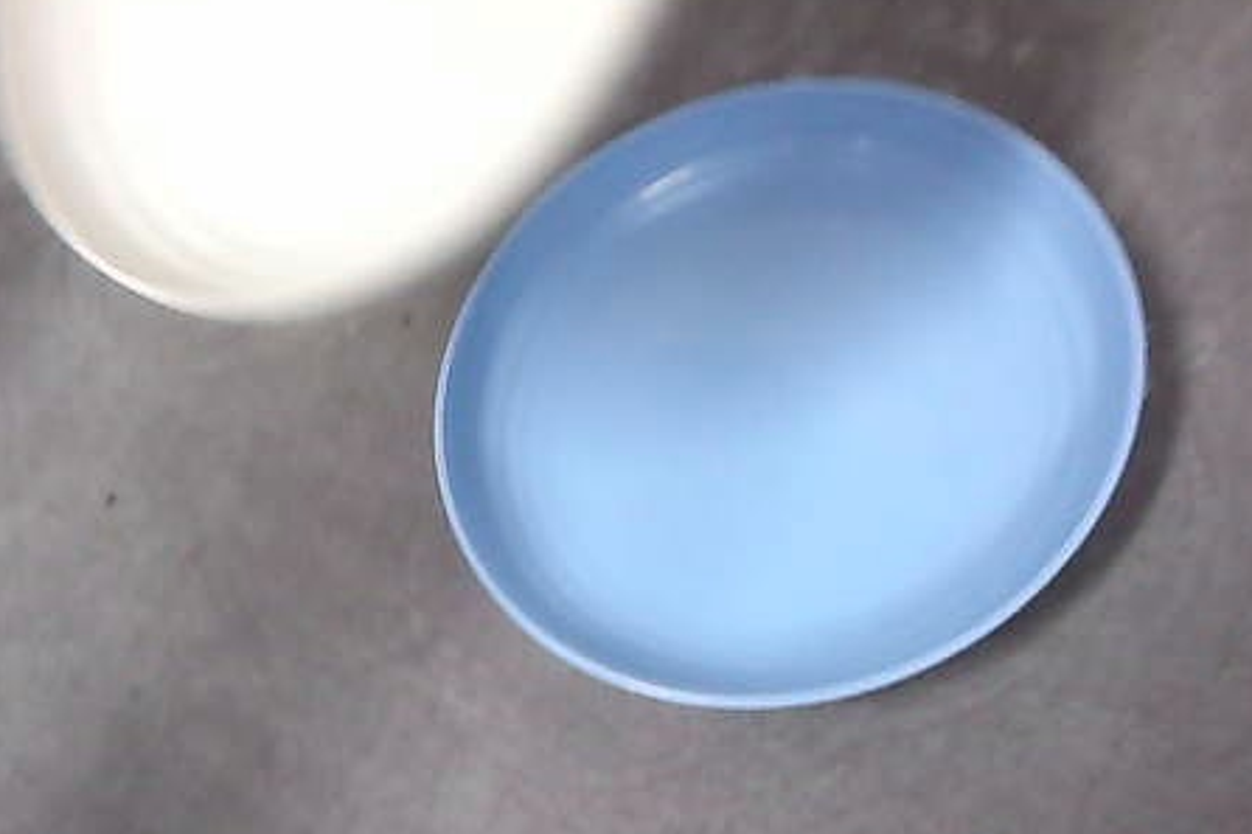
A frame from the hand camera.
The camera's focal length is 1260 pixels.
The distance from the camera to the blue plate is 383 mm.
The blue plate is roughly 198 mm across.
